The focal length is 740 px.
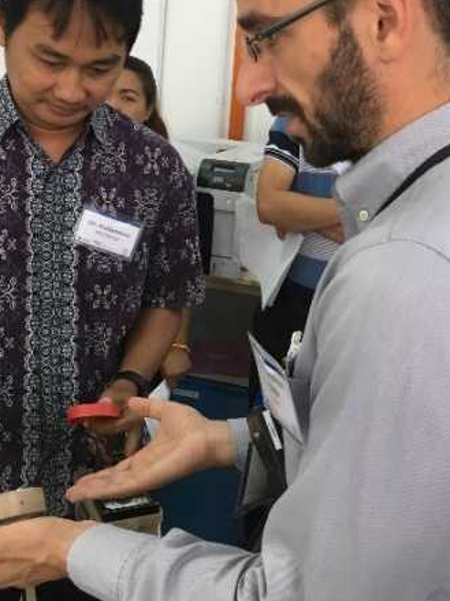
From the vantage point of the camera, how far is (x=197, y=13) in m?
2.89

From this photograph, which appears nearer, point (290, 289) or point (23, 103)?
point (23, 103)

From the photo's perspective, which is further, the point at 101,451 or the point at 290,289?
the point at 290,289

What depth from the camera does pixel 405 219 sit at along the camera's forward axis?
562 millimetres

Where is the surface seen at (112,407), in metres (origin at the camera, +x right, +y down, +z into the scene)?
(-0.17, 0.16, 1.16)

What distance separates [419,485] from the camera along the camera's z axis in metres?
0.54

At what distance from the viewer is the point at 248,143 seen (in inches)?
113

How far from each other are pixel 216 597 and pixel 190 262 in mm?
788

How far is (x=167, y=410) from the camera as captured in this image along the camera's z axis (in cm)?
106

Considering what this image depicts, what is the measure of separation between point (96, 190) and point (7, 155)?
147mm

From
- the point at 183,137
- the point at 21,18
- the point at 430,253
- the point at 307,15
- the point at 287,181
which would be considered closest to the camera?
the point at 430,253

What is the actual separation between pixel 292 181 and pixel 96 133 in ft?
3.23

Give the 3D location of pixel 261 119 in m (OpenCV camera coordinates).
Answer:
(0.15, -0.73, 2.94)

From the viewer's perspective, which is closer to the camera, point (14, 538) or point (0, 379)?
point (14, 538)

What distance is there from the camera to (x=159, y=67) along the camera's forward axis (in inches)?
118

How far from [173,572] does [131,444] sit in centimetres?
59

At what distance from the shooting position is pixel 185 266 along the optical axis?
1374mm

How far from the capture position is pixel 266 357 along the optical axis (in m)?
0.80

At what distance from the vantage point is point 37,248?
3.82 ft

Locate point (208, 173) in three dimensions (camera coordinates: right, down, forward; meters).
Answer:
(-0.05, -0.42, 2.42)

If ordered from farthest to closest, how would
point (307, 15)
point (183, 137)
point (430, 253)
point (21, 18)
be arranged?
1. point (183, 137)
2. point (21, 18)
3. point (307, 15)
4. point (430, 253)

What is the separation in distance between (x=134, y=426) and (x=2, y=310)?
0.94 feet

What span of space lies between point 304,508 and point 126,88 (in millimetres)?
1886
